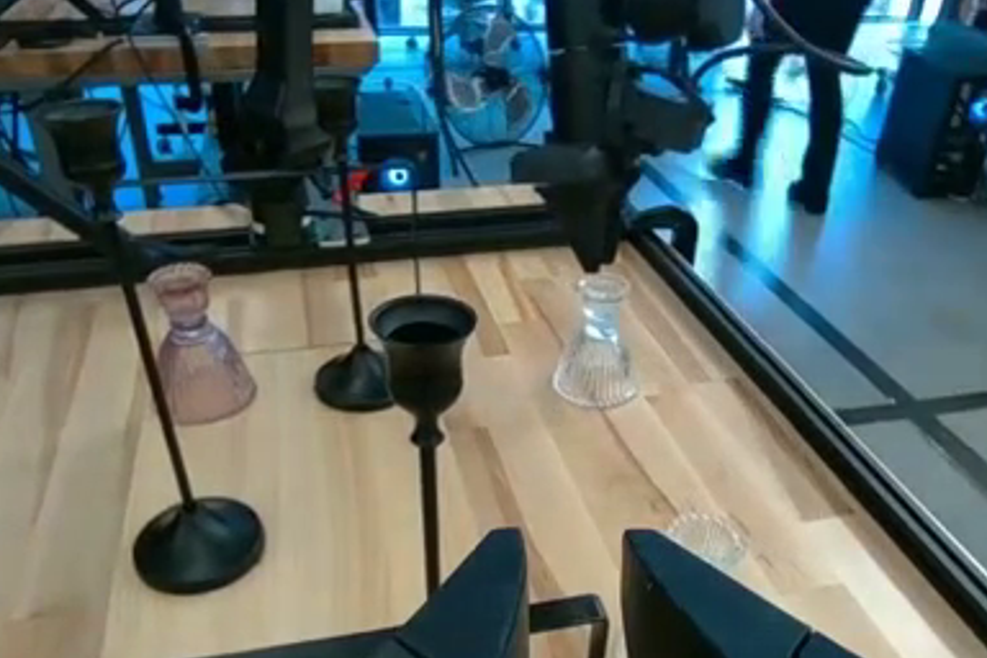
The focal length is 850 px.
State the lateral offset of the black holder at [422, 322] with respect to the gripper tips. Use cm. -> left 3.7
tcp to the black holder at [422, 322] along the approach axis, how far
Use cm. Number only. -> 16.6
